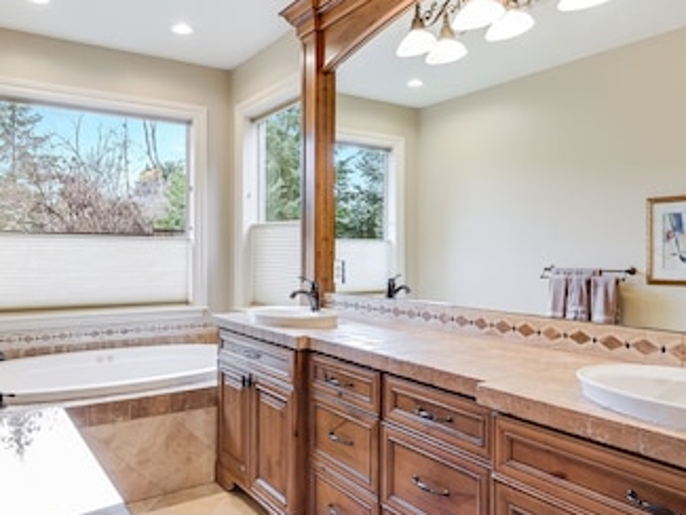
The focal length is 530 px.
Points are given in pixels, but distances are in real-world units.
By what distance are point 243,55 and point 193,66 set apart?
425mm

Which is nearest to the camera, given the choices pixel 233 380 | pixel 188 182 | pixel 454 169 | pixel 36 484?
pixel 36 484

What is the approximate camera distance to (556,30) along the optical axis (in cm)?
189

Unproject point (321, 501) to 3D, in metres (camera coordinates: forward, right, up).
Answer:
(2.12, -0.10, -0.96)

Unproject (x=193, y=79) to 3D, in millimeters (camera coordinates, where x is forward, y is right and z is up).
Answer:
(3868, -1147, 1351)

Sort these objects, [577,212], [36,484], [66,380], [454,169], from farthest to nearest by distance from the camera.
[66,380], [454,169], [577,212], [36,484]

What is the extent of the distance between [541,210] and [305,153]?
57.5 inches

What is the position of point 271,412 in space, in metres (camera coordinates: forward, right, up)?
(2.37, -0.33, -0.69)

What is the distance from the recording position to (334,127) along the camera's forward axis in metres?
2.86

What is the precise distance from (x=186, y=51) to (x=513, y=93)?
2525 millimetres

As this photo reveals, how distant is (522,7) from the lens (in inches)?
78.6

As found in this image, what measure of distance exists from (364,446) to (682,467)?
105cm

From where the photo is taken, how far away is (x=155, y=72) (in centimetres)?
370

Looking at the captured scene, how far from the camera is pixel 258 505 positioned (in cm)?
262

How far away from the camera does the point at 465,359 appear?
175 cm

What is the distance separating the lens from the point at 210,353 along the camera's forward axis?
3804 mm

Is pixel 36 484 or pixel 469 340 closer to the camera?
pixel 36 484

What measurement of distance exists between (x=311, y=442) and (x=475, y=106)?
1.51m

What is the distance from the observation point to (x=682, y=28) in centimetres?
158

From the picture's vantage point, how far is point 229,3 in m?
2.94

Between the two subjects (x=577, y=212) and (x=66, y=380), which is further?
(x=66, y=380)

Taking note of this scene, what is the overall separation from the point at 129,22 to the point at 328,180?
5.34 ft

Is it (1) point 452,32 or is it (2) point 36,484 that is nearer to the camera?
(2) point 36,484
